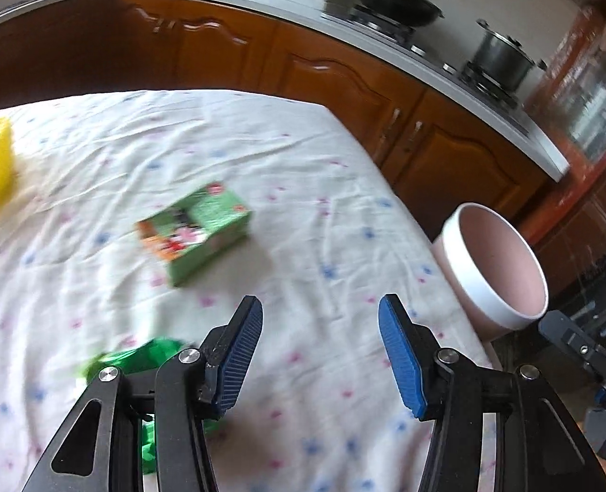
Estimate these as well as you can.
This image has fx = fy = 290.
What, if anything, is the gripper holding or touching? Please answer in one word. Nothing
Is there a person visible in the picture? No, there is no person visible in the picture.
How far from the camera would you say the surface at (394, 245) is? No need to be exact. 295 mm
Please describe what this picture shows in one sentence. A gripper with two blue-padded fingers is positioned above a table covered with a floral white cloth, on which a small green box and a crumpled green item rest, in a kitchen with wooden cabinets and a stove.
Find the real distance, not the image one, between the flowered white cloth at pixel (238, 154) and the grey countertop at pixel (257, 9). No need to be exact. 646 mm
